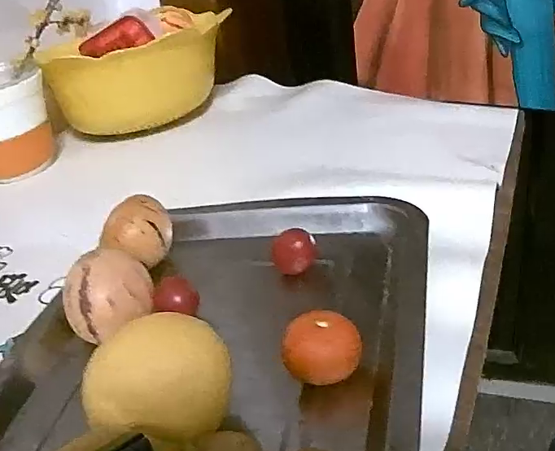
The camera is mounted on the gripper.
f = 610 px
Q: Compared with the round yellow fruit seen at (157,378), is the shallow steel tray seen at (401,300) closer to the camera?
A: no
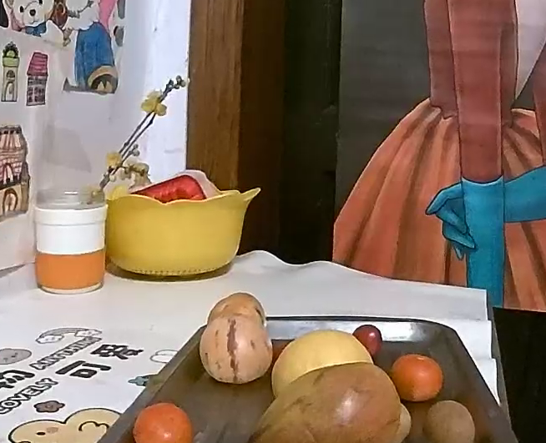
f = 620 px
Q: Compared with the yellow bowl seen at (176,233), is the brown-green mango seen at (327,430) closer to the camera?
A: yes
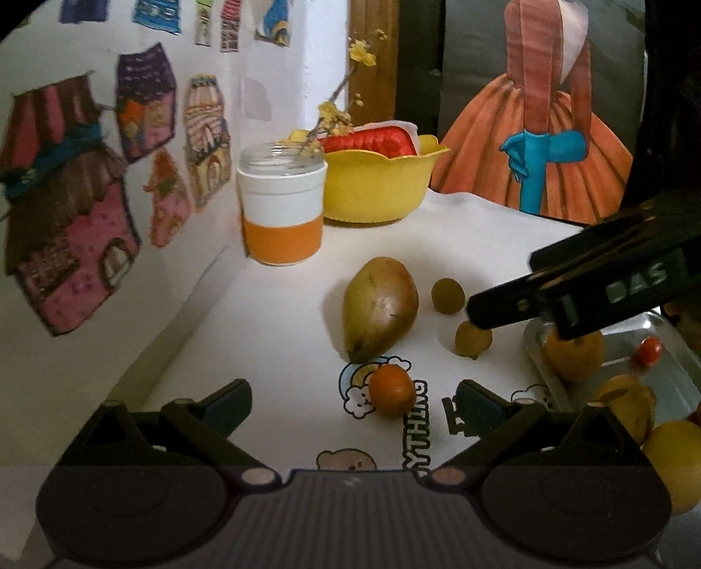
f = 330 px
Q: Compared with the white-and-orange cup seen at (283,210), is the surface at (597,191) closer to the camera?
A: no
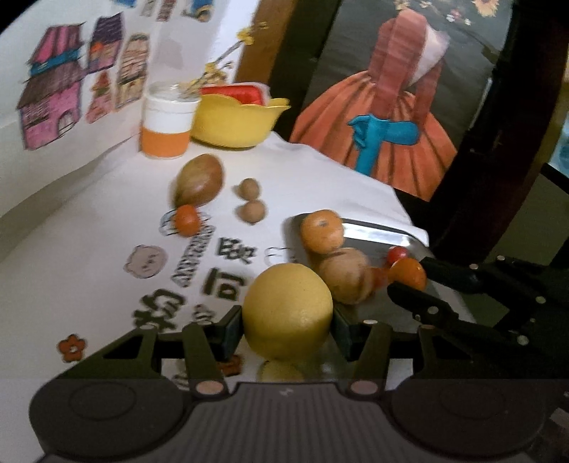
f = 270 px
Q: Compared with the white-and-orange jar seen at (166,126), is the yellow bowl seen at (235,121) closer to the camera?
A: no
